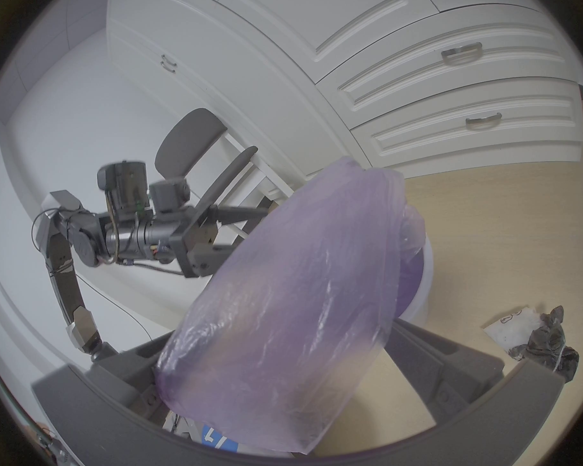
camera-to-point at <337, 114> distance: 457 millimetres
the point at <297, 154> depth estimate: 701 millimetres
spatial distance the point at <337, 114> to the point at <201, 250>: 561 millimetres
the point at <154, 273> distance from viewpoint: 912 millimetres
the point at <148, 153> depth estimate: 814 millimetres
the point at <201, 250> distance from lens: 132 millimetres
